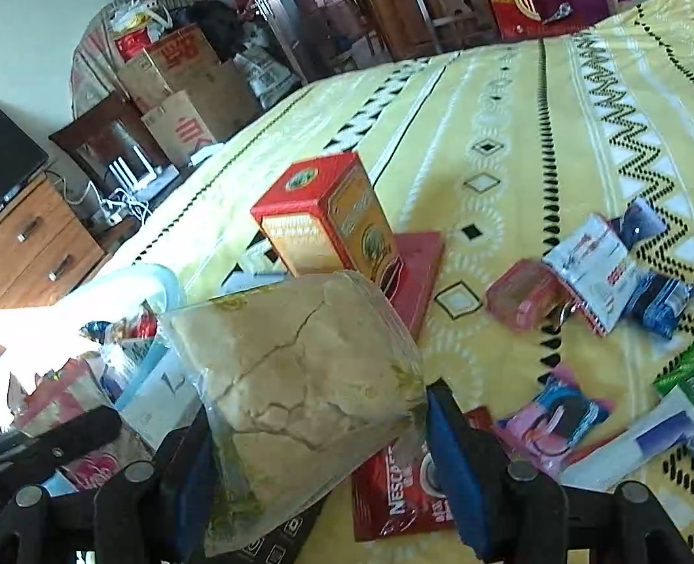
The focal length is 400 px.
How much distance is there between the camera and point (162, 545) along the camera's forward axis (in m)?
0.059

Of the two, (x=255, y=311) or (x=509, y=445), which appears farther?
(x=509, y=445)

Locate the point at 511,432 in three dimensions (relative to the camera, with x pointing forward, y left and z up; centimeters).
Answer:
(24.0, -11.1, -10.0)

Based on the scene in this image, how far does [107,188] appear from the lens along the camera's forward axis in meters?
1.450

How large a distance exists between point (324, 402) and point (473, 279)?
30.7cm

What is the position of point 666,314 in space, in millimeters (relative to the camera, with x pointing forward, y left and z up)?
(243, -254, -24)

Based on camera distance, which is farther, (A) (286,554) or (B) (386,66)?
(B) (386,66)

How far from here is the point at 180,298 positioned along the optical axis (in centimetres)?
33.3

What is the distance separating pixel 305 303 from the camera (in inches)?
4.60

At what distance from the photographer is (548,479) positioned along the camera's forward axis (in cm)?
7.0

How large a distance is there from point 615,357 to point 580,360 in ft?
0.100

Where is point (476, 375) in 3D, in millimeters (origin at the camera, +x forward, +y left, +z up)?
(306, -104, -74)

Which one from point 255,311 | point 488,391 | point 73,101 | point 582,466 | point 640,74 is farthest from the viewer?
point 73,101

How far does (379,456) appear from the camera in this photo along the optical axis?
10.39 inches

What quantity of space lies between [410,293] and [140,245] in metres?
0.648

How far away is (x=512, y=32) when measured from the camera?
1.265 metres

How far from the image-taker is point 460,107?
0.681m

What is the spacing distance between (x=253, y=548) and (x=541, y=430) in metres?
0.198

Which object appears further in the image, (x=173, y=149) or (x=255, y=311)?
(x=173, y=149)

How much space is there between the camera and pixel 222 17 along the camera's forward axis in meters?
1.766

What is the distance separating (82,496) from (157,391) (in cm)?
16.8

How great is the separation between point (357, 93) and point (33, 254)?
1144 mm

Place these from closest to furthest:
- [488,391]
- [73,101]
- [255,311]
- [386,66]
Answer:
1. [255,311]
2. [488,391]
3. [386,66]
4. [73,101]
